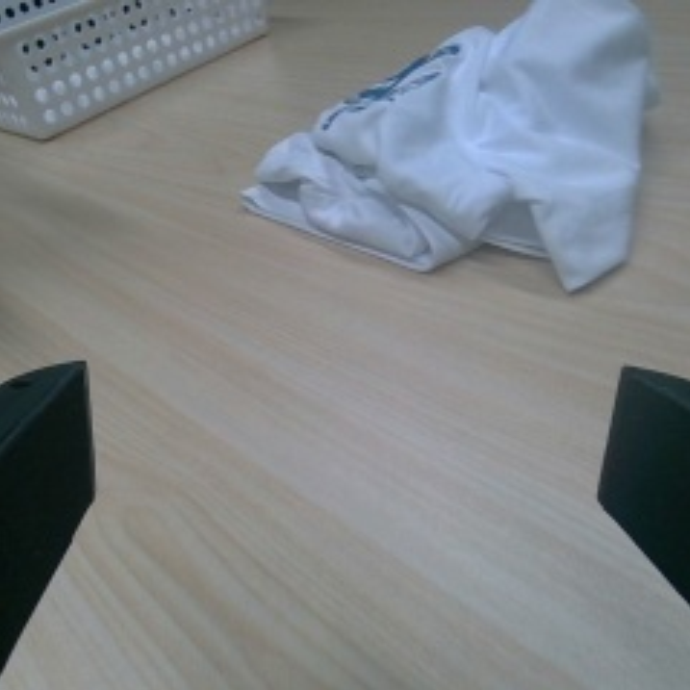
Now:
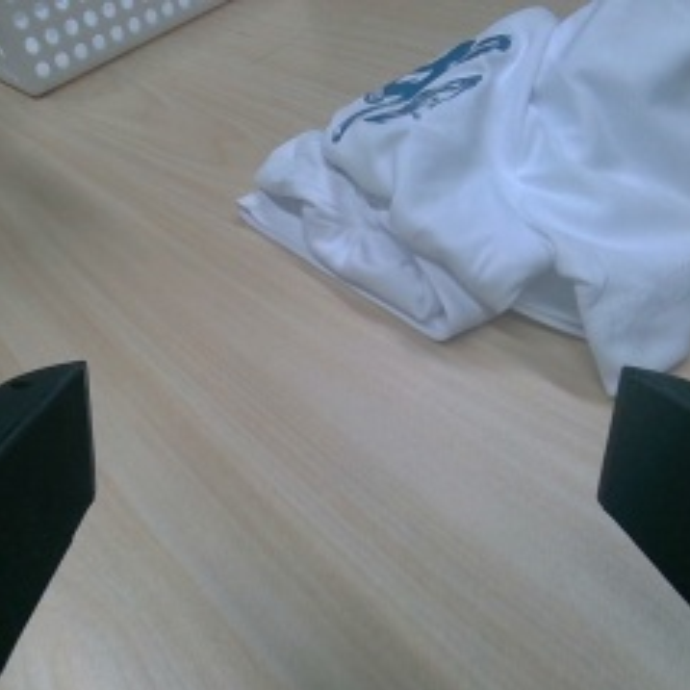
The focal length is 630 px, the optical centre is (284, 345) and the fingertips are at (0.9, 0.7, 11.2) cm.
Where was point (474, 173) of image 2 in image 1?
[441, 142]
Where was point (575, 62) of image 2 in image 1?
[512, 55]
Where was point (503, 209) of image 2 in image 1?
[467, 164]
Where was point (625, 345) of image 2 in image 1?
[574, 247]
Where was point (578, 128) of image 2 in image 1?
[520, 104]
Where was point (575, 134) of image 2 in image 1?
[518, 108]
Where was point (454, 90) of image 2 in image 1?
[419, 82]
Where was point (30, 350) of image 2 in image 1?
[75, 321]
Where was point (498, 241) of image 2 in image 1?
[466, 182]
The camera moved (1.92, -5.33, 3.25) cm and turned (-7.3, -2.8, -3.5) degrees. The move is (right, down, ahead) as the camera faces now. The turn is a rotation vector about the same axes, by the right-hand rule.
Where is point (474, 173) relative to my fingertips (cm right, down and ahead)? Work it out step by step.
Same point in image 1: (441, 142)
Lens distortion: small
Corrected for the turn = (441, 142) rotated by (7.3, 2.8, 3.5) degrees = (499, 57)
Shift in y = 57 - 173 = -116 px
Pixels from centre = 57 - 345 = -288 px
Depth = (focal length · move down - pixels from centre · move ahead) / shift = (630 · (-5.33) - (-288) · 3.25) / (-116) = (-3357.9 - (-936)) / (-116) = -2421.9 / (-116) = 20.9 cm
Right of the camera = (x - centre x) · depth / focal length = (474 - 284) · 20.9 / 630 = 6.3 cm
Down from the camera = (y - centre y) · depth / focal length = (173 - 345) · 20.9 / 630 = -5.7 cm
From the fingertips = (right, down, depth) - fingertips = (6.3, -5.7, 20.9) - (0.9, 0.7, 11.2) = (5.4, -6.4, 9.7) cm
Would the fingertips close on that exact spot? no
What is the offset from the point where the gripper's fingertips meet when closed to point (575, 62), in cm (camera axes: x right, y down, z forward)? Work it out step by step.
Same point in image 1: (512, 55)
Lens distortion: small
Corrected for the turn = (512, 55) rotated by (7.3, 2.8, 3.5) degrees = (587, -39)
Shift in y = -39 - 62 = -101 px
Pixels from centre = -39 - 345 = -384 px
Depth = (focal length · move down - pixels from centre · move ahead) / shift = (630 · (-5.33) - (-384) · 3.25) / (-101) = (-3357.9 - (-1248)) / (-101) = -2109.9 / (-101) = 20.9 cm
Right of the camera ≈ 9.8 cm
Down from the camera ≈ -9.5 cm
From the fingertips = (right, down, depth) - fingertips = (9.8, -9.5, 20.9) - (0.9, 0.7, 11.2) = (8.9, -10.2, 9.7) cm
Would the fingertips close on that exact spot? no
